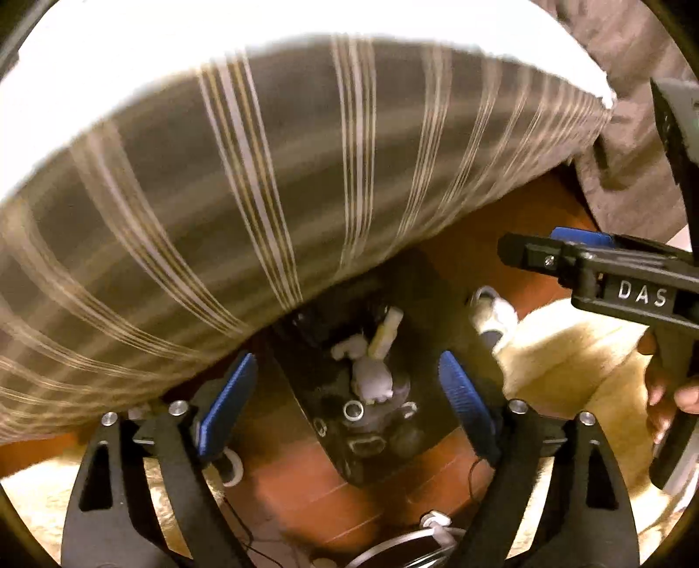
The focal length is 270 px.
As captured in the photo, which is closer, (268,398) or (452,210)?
(452,210)

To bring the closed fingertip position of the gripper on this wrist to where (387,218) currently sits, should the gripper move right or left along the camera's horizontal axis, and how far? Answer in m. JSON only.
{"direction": "right", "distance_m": 0.020}

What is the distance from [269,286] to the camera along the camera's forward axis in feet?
0.432

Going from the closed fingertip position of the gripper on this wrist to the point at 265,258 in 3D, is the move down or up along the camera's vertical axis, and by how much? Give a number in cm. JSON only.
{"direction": "up", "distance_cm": 4.5}

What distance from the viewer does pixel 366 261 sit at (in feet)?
0.614

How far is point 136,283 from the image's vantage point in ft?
0.251

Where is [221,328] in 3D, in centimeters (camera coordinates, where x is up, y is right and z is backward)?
(-2.6, -7.2, -13.7)

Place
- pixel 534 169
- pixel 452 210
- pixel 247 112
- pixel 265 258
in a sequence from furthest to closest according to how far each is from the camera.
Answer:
1. pixel 534 169
2. pixel 452 210
3. pixel 265 258
4. pixel 247 112

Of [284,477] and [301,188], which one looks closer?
[301,188]

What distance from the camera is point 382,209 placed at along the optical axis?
13.2 centimetres

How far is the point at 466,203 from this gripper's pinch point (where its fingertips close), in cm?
16.8

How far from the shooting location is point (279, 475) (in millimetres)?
361

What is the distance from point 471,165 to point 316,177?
111mm

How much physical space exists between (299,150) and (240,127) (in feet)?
0.074

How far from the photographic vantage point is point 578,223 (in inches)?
27.43

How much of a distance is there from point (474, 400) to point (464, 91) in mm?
130

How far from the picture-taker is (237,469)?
1.094ft

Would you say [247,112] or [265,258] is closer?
[247,112]

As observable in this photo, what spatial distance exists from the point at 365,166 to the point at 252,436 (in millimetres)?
450

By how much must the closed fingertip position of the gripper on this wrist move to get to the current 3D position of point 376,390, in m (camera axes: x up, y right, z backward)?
(-0.127, 0.040, -0.249)

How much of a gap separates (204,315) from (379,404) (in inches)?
13.19

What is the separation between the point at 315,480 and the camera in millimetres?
364

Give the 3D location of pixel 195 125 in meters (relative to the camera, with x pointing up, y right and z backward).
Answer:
(0.042, -0.042, -0.055)

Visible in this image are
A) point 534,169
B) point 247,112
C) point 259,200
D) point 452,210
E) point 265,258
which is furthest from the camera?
point 534,169

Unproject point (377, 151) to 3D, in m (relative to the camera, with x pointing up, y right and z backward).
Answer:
(0.052, 0.011, -0.099)

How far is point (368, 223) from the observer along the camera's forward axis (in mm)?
134

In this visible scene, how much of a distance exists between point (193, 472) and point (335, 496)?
1.466ft
